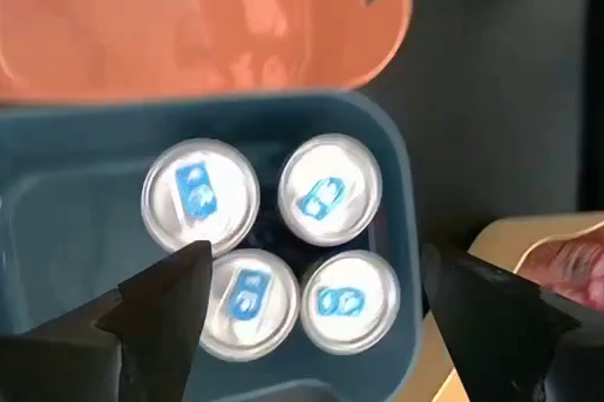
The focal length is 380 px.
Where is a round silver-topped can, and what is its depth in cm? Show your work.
Position in the image: (255, 300)
Endpoints: (242, 361), (262, 251)
Size in pixels = √((262 - 242)² + (361 - 251)²) = 112 px
Physical size ≈ 5.3 cm
Distance = focal length · physical size / size in pixels = 380 · 5.3 / 112 = 18.0 cm
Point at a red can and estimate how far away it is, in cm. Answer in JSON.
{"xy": [594, 268], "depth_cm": 26.3}
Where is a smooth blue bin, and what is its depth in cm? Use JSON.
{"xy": [25, 238], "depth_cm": 27.4}
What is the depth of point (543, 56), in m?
0.382
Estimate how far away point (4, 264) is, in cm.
27.0
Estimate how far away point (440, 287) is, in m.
0.093
